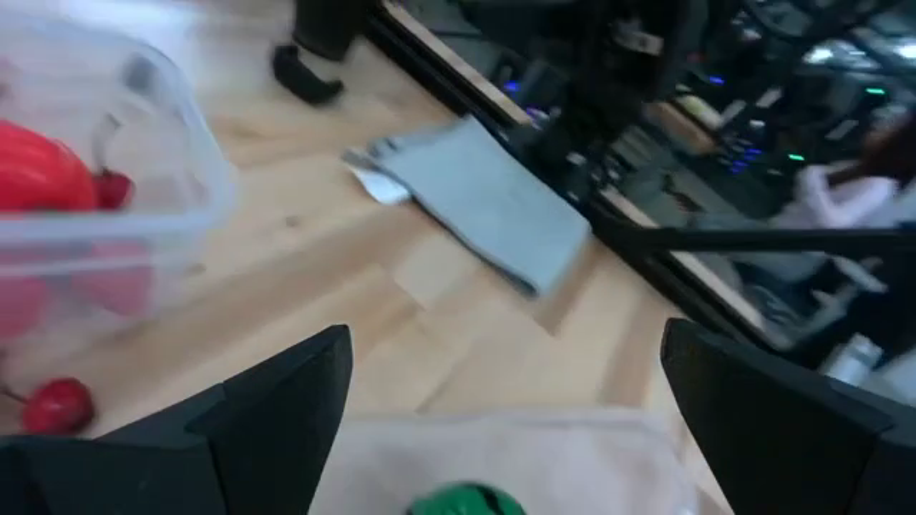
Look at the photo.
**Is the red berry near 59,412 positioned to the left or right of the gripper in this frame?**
left

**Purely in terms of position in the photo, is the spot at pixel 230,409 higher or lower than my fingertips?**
lower

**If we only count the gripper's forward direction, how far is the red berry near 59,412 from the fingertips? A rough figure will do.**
36 millimeters

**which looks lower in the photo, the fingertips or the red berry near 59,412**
the red berry near 59,412

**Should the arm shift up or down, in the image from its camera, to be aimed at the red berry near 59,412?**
down

